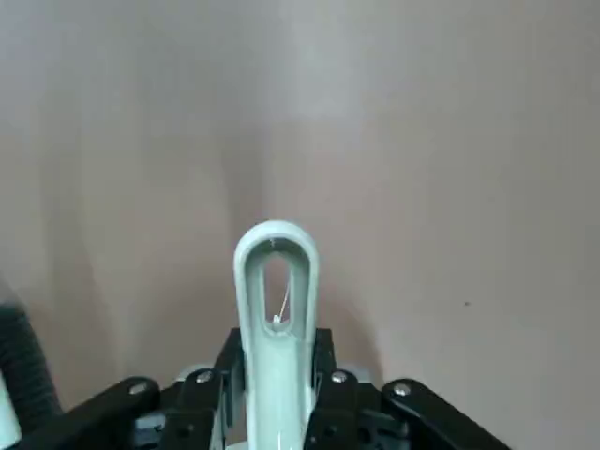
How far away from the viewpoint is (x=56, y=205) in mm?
333

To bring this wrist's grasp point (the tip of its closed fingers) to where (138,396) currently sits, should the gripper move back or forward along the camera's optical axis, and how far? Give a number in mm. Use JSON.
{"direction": "back", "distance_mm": 56}

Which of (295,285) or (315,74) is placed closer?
(295,285)

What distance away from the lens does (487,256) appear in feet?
1.099

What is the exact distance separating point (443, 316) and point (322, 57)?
0.862 ft

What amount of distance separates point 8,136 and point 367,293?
35.9cm

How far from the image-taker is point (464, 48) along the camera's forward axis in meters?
0.329

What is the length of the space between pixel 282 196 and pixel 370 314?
136 millimetres

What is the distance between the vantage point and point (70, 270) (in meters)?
0.335

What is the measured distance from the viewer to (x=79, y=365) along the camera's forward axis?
0.338 metres

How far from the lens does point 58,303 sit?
0.336 metres

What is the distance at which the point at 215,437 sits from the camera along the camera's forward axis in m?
0.098

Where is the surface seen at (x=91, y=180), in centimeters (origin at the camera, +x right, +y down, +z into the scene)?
(-19.3, -4.6, 33.2)

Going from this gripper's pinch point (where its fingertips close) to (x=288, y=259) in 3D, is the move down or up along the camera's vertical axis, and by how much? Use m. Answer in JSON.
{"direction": "up", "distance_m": 0.040}

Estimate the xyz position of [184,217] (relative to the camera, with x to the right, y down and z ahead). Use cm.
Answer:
(-10.8, -1.2, 33.3)

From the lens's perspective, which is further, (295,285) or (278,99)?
(278,99)

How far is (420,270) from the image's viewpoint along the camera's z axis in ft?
1.099

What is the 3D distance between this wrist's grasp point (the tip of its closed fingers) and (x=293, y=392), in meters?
0.019

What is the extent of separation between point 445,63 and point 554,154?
0.131 meters

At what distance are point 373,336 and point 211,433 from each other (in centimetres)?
26.8

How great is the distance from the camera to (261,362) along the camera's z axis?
0.472 feet

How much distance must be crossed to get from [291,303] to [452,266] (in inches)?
9.48

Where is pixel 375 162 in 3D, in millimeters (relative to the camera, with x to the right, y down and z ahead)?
(67, -62, 332)

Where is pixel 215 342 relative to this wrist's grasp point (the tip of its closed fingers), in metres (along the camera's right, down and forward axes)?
(-0.072, 0.054, 0.180)

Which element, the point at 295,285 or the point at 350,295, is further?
the point at 350,295
